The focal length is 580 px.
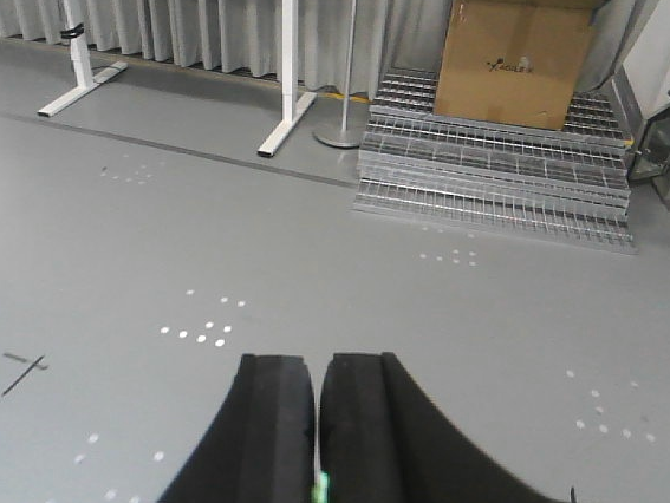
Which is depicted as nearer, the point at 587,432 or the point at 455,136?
the point at 587,432

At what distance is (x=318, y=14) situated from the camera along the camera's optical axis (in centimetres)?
265.5

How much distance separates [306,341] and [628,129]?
5.240 feet

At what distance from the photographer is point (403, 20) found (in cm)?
266.5

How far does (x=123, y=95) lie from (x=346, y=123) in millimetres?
1081

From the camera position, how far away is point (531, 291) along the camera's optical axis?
69.65 inches

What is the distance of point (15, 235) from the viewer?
181.0 cm

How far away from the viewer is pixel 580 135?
85.57 inches

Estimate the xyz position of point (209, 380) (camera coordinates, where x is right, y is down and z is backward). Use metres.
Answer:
(-0.304, 0.314, -1.411)

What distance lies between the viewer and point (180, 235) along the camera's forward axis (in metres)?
1.863

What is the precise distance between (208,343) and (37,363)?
412mm

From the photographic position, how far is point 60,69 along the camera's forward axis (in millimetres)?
2901

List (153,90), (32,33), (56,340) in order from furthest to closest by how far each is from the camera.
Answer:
(32,33) → (153,90) → (56,340)

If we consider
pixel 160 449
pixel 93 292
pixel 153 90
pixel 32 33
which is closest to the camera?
pixel 160 449

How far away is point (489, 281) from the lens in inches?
70.48

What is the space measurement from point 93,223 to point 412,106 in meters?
1.271

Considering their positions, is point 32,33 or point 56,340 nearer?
point 56,340

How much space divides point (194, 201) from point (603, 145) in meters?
1.493

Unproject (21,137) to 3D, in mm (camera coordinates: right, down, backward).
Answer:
(-1264, -461, -2322)

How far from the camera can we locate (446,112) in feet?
7.259

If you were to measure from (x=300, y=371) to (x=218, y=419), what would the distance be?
18 mm

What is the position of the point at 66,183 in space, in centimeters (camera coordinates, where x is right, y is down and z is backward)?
(-96.1, -24.4, -206.6)

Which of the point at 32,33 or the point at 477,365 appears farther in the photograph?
the point at 32,33
